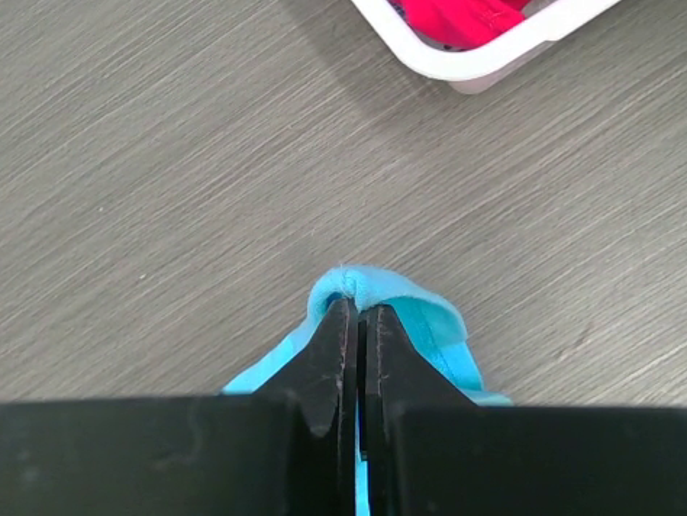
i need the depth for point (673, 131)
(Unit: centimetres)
The camera is 33.3 cm from point (673, 131).

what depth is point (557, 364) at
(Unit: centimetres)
Approximately 32.2 cm.

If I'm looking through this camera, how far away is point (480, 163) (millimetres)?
That's 358 mm.

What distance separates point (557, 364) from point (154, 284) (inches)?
approx 10.5 in

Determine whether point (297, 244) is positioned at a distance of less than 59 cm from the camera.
yep

